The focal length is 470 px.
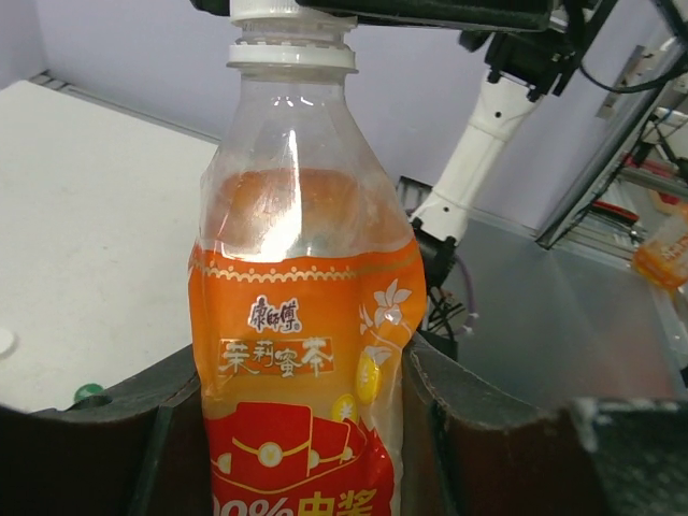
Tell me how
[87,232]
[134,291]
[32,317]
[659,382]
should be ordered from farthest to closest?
[659,382]
[87,232]
[134,291]
[32,317]

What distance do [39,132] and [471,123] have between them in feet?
2.278

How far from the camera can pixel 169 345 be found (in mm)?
553

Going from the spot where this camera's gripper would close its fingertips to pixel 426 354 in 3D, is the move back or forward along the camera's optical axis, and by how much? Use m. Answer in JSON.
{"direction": "back", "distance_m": 0.043}

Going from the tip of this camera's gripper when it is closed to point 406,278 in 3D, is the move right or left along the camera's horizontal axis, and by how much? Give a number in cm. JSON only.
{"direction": "right", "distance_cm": 2.2}

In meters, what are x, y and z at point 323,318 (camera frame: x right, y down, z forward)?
(-0.004, 0.011, 0.086)

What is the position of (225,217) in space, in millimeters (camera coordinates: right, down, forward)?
(-23, -8, 88)

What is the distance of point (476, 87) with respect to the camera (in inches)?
30.16

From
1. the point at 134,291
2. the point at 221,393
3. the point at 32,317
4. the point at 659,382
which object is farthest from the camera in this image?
the point at 659,382

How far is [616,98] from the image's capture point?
0.744m

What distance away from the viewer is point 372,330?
0.098 metres

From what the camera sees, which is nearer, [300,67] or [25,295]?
[300,67]

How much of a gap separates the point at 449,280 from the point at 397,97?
327 millimetres

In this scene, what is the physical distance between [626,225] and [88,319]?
107.2 centimetres

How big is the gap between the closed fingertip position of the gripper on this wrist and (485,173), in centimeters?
45.3

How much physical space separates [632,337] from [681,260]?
191mm

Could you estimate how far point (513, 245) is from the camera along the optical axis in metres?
0.870

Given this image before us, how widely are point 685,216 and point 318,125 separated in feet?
3.131

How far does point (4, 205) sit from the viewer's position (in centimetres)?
63.7

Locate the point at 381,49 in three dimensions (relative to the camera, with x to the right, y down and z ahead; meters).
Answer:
(0.060, -0.339, 0.762)

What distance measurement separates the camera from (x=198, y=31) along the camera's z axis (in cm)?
80.6

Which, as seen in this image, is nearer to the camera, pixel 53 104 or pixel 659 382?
pixel 659 382

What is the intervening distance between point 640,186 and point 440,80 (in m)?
0.759

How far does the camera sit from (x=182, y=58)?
33.34 inches

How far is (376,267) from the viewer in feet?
0.323

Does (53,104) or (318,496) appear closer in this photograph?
(318,496)

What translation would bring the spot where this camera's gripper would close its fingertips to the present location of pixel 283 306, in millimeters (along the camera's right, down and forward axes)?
(-3, -10, -65)
